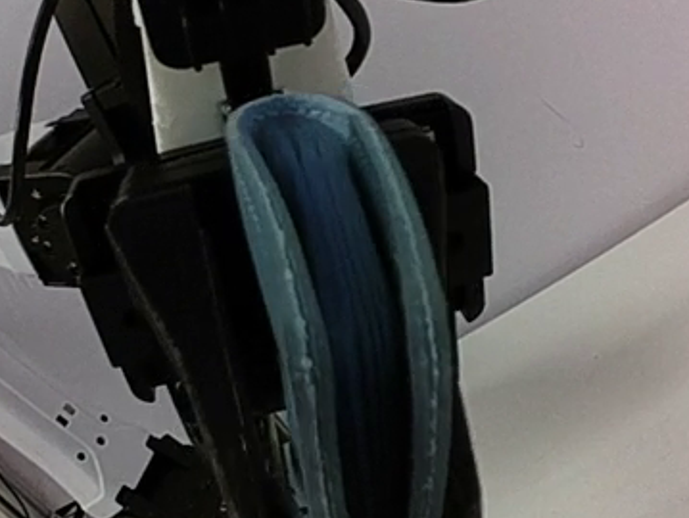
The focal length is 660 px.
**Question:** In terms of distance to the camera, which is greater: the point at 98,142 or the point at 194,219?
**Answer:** point at 98,142

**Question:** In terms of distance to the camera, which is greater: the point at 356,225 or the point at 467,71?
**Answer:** point at 467,71

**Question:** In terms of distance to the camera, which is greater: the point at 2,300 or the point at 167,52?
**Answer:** point at 2,300

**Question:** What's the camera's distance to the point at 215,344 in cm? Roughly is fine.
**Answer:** 11

